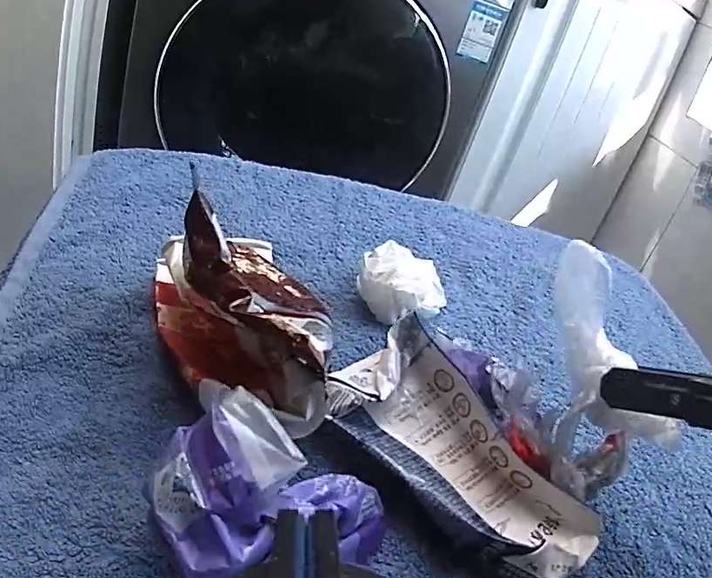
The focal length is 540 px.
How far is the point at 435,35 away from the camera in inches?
31.58

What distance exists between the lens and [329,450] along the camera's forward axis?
0.23m

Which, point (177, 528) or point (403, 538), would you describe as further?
point (403, 538)

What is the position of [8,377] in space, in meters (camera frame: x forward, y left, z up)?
(0.202, 0.156, -0.034)

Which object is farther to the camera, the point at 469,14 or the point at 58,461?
the point at 469,14

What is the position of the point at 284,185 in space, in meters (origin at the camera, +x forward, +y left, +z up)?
(0.437, 0.058, 0.087)

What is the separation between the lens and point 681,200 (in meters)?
0.94

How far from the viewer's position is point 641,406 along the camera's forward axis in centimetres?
21.0

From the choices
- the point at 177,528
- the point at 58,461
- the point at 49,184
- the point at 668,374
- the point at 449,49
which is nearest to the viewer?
the point at 177,528

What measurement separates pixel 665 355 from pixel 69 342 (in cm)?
46.1

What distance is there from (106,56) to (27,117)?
0.17 m

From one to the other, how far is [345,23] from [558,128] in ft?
1.59

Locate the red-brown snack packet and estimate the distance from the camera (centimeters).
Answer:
[236, 319], 19.4 centimeters

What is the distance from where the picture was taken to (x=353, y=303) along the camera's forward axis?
0.33 m

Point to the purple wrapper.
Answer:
[226, 503]

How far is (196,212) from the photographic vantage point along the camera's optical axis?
0.19 meters

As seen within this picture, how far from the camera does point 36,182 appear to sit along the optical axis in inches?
29.37

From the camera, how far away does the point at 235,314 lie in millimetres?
192

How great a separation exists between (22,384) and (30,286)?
0.246 feet
